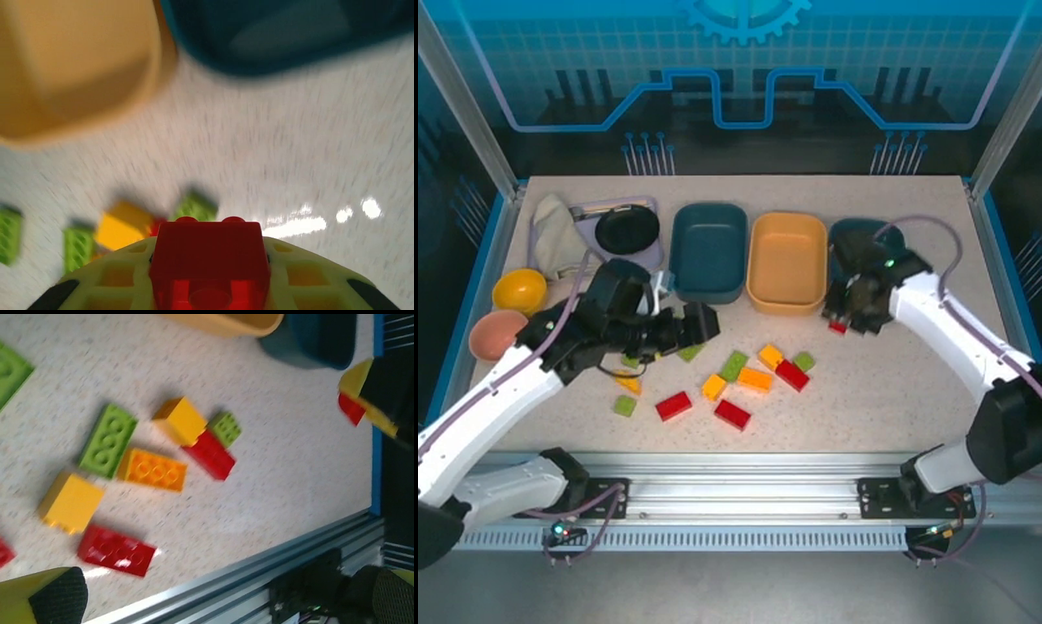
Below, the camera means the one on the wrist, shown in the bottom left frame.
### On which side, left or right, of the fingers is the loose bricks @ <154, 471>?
left

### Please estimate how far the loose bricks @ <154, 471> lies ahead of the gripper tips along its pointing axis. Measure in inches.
about 7.8 inches

